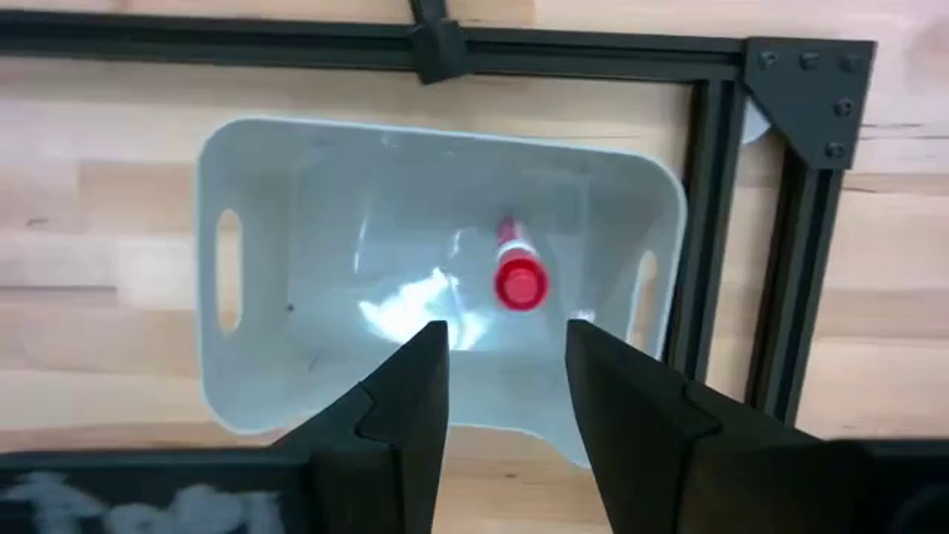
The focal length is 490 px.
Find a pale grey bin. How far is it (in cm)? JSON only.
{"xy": [267, 177], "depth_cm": 24.2}
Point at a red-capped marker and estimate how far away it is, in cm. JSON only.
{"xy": [518, 279], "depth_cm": 15.5}
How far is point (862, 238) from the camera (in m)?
0.271
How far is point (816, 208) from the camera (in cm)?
25.3
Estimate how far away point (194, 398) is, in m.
0.300
